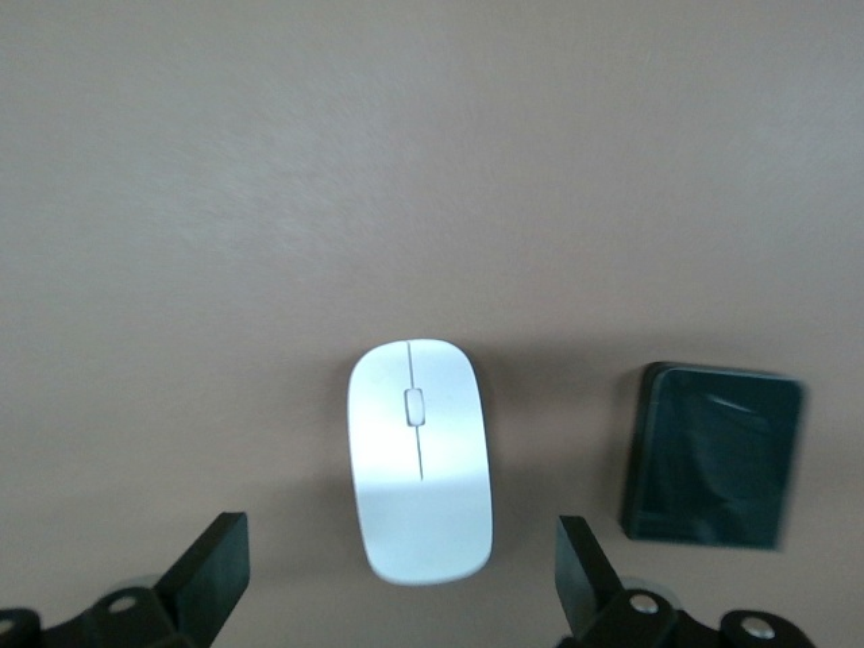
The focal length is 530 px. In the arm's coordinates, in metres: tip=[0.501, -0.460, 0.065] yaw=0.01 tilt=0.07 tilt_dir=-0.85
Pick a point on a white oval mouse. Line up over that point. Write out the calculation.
White oval mouse: pixel (420, 463)
Where the gripper would land: (405, 472)
Offset right in the image ≈ 0.006 m
Offset up in the image ≈ 0.003 m
Image right, in the arm's axes = (cos(yaw), sin(yaw)) = (cos(0.01), sin(0.01)) = (1.000, 0.010)
Image up, in the arm's axes = (-sin(yaw), cos(yaw)) = (-0.010, 1.000)
Move = offset right × image right + offset up × image up = 0.006 × (1.000, 0.010) + 0.003 × (-0.010, 1.000) = (0.006, 0.003) m
Target = tip + move = (0.501, -0.460) + (0.006, 0.003) = (0.507, -0.457) m
Distance to move = √(0.006² + 0.003²) = 0.007 m
Lined up before moving (within 0.02 m)? 0.007 < 0.02, so yes
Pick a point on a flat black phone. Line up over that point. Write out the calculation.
Flat black phone: pixel (712, 458)
Where the gripper would land: (405, 472)
Offset right in the image ≈ 0.127 m
Offset up in the image ≈ 0.000 m
Image right, in the arm's axes = (cos(yaw), sin(yaw)) = (cos(0.01), sin(0.01)) = (1.000, 0.010)
Image up, in the arm's axes = (-sin(yaw), cos(yaw)) = (-0.010, 1.000)
Move = offset right × image right + offset up × image up = 0.127 × (1.000, 0.010) + 0.000 × (-0.010, 1.000) = (0.127, 0.001) m
Target = tip + move = (0.501, -0.460) + (0.127, 0.001) = (0.628, -0.459) m
Distance to move = √(0.127² + 0.001²) = 0.127 m
Lined up before moving (within 0.02 m)? 0.127 ≥ 0.02, so no
